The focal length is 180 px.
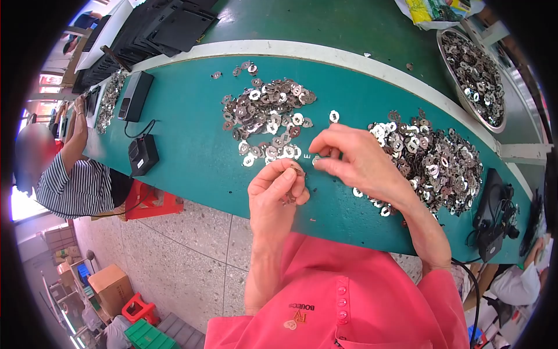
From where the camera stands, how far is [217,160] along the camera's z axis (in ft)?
0.958

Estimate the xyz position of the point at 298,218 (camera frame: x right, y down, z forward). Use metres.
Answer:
(0.018, 0.044, 0.290)

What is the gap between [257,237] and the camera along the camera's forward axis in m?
0.236

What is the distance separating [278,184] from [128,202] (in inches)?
37.09

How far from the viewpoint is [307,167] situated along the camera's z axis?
0.276m

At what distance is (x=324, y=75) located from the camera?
24.7cm

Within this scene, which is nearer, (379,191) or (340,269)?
(379,191)

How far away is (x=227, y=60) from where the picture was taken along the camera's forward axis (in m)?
0.262

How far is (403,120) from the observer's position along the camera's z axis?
0.240 metres

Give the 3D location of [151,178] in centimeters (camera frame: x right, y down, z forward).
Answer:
(-31.0, -3.1, 32.0)

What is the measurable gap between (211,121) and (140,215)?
2.961 ft

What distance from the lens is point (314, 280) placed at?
0.270 m

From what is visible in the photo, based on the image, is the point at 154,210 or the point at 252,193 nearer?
the point at 252,193

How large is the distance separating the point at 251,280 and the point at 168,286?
6.039 ft

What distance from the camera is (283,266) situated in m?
0.377

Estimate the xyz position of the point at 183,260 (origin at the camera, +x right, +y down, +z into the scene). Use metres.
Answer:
(-0.898, 0.590, 1.267)

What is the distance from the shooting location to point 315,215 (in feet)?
0.937

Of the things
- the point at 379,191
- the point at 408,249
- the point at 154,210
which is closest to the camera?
the point at 379,191

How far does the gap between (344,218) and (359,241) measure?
0.052 m

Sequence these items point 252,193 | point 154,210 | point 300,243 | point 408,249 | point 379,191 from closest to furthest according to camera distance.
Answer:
point 379,191 → point 252,193 → point 408,249 → point 300,243 → point 154,210

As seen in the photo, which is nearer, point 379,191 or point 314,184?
point 379,191

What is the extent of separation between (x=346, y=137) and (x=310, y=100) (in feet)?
0.369

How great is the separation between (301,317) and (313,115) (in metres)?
0.304
